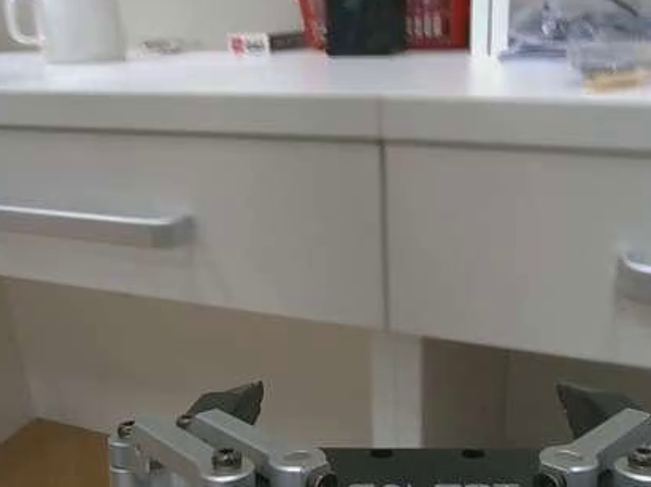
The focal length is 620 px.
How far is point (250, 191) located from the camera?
416mm

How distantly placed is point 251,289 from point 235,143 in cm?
10.0

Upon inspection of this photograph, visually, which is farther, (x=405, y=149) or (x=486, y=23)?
(x=486, y=23)

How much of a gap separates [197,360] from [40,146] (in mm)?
714

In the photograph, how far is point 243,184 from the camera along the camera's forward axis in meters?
0.417

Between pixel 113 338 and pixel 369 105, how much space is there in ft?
3.208

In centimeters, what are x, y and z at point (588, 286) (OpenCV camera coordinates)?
(15.1, 2.5, 34.4)

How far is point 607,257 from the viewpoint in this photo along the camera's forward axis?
33.4cm

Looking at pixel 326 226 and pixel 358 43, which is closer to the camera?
pixel 326 226

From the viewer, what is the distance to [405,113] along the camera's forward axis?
364mm

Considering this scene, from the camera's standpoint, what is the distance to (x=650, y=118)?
30.3 cm

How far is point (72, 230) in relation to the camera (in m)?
0.467

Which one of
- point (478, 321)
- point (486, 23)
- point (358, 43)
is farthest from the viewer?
point (358, 43)

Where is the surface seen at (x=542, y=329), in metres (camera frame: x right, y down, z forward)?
(0.131, 0.052, 0.363)

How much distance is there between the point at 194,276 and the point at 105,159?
10.5cm

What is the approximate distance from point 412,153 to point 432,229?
4.8 cm

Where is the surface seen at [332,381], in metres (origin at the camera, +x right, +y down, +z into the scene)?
(0.013, 0.231, 1.039)

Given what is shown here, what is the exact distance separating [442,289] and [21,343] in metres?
1.173

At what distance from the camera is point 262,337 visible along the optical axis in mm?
1079

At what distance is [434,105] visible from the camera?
0.361 meters

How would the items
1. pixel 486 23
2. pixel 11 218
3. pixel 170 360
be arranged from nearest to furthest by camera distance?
1. pixel 11 218
2. pixel 486 23
3. pixel 170 360

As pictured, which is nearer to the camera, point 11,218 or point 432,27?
point 11,218

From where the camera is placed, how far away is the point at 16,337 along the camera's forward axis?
1312mm
